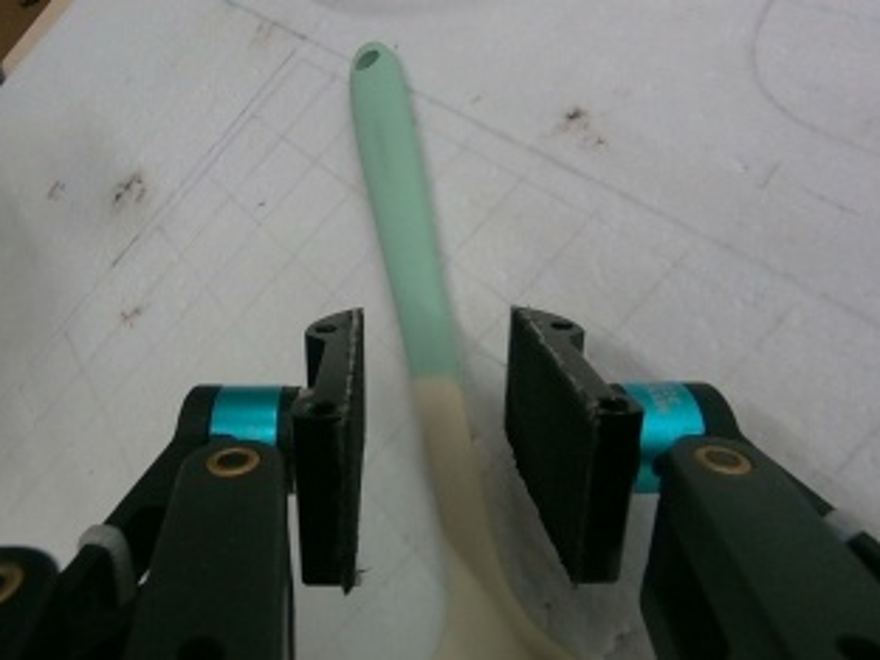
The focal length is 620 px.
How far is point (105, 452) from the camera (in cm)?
17.0
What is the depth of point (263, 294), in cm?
16.2
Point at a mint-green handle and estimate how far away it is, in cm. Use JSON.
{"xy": [385, 128], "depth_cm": 16.2}
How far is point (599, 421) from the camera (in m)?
0.068
